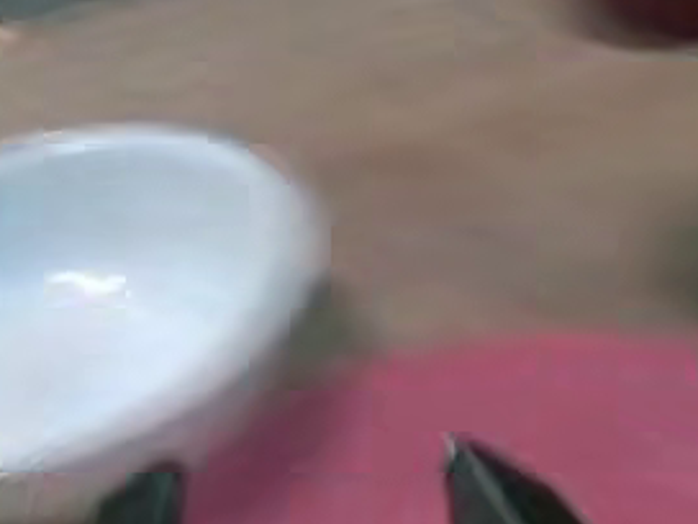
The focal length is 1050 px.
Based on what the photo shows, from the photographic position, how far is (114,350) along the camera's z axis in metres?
0.298

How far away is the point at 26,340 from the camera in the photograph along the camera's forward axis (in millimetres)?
303

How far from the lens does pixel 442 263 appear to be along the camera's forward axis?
0.328 metres

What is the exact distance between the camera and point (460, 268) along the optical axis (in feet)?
1.065

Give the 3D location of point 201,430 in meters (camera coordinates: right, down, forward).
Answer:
(-0.035, 0.039, 0.242)

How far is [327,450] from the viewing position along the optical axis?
0.249 meters

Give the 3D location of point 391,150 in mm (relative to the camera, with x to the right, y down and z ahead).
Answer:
(15, -40, 394)

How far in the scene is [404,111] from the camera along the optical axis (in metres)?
0.421

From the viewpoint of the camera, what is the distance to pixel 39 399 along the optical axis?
28.3 cm

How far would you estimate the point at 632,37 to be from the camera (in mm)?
281

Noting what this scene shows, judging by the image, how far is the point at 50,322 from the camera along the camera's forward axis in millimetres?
309
